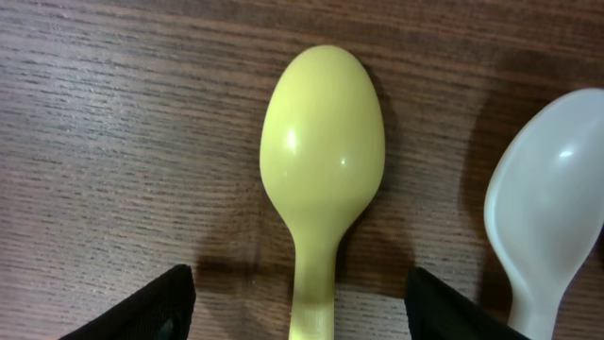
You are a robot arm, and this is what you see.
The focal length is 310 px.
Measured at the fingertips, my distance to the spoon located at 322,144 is two inches.
